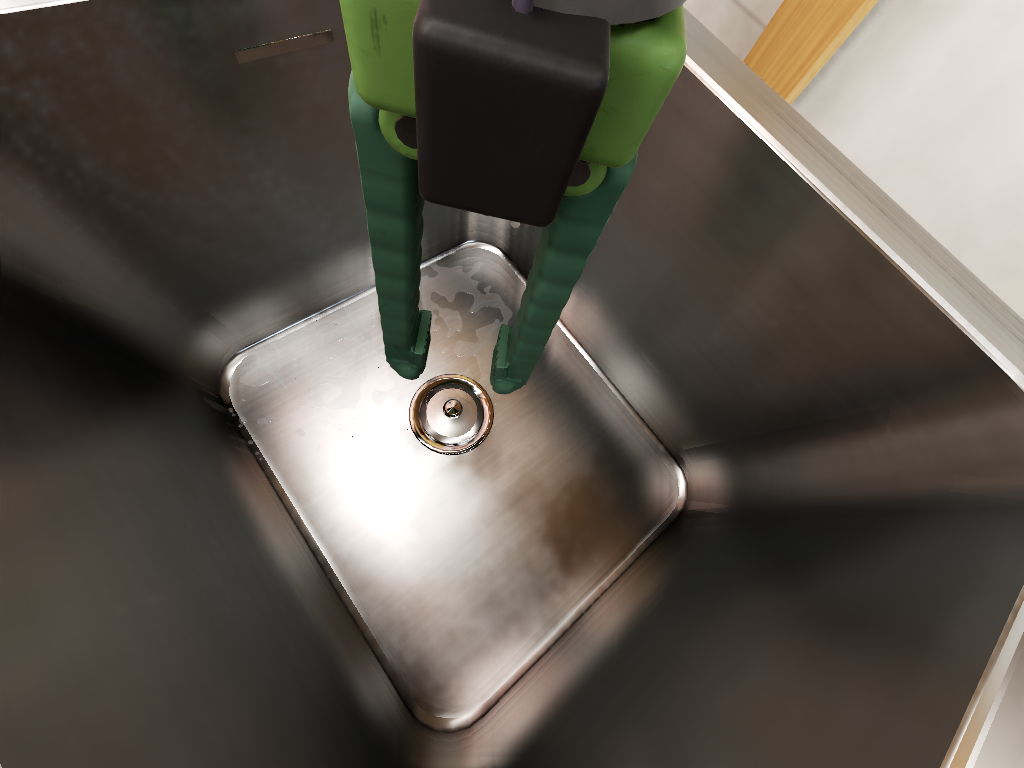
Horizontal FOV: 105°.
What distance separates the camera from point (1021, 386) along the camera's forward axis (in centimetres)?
20.1

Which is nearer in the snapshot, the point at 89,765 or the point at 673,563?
the point at 89,765

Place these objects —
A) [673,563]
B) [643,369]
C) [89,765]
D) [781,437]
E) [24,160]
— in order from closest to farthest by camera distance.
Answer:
[89,765], [24,160], [781,437], [673,563], [643,369]

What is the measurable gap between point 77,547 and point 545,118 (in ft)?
0.699

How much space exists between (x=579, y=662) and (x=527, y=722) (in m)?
0.056

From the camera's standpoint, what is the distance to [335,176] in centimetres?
31.8

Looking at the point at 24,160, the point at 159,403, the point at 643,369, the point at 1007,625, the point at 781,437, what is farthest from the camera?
the point at 643,369

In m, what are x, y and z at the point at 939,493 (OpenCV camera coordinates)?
(0.247, 0.063, 0.227)

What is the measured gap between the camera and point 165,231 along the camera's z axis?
270 millimetres

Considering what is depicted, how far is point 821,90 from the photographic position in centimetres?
123.6

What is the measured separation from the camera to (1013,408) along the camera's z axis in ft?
0.676

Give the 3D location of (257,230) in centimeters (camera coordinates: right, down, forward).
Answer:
(-20.3, -12.2, 31.3)

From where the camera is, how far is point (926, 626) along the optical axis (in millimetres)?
172

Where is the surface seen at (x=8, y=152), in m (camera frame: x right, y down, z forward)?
(-0.250, -0.115, 0.195)

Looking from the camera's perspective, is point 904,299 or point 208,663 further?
point 904,299

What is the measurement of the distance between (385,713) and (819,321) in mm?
412

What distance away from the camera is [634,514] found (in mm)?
427

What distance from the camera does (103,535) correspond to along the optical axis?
160 millimetres

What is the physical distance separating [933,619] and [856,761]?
72mm

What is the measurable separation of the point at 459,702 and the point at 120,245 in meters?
0.433

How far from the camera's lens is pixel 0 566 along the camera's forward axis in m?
0.119

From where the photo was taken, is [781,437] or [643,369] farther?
[643,369]

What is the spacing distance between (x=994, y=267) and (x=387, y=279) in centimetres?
178.0
